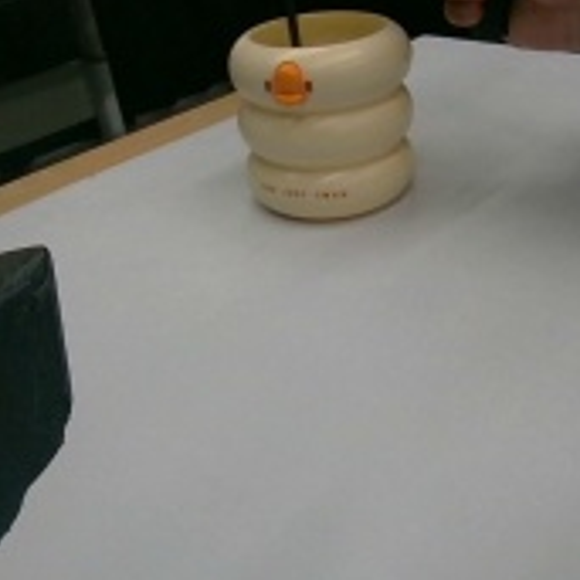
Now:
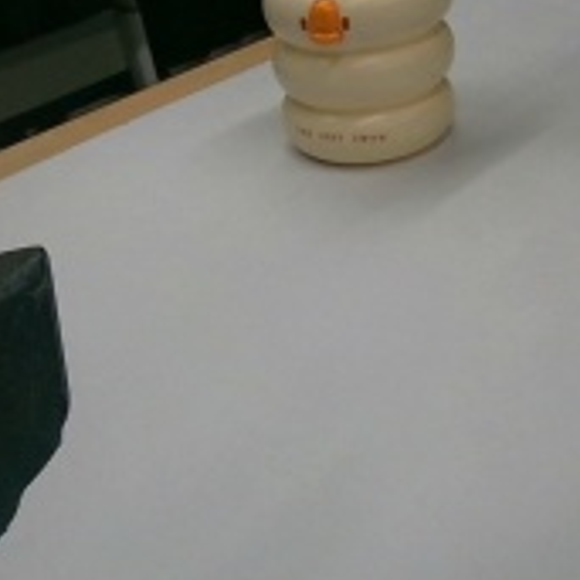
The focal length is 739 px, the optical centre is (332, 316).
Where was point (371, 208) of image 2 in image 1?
[334, 262]
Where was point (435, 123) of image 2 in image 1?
[396, 180]
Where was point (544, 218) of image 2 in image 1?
[500, 273]
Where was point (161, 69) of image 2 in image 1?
[128, 119]
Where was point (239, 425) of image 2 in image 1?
[202, 477]
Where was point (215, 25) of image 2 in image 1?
[183, 76]
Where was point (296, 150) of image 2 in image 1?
[261, 206]
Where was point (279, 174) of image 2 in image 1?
[244, 228]
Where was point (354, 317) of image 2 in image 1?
[317, 369]
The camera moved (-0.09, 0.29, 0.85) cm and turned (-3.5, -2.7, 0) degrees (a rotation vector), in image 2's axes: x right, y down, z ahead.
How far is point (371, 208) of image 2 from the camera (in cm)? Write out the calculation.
Same point in image 1: (334, 262)
Lens distortion: small
With the camera's turn undone = (334, 262) rotated by (3.5, 2.7, 0) degrees = (369, 216)
Parallax in y = 216 − 208 = 8 px, too small to triangulate
Depth by eye ≈ 38.6 cm
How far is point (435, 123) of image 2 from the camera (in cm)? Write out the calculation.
Same point in image 1: (396, 180)
Lens distortion: small
With the camera's turn undone = (396, 180) rotated by (3.5, 2.7, 0) degrees = (432, 132)
Parallax in y = 132 − 123 = 9 px, too small to triangulate
Depth by eye ≈ 41.9 cm
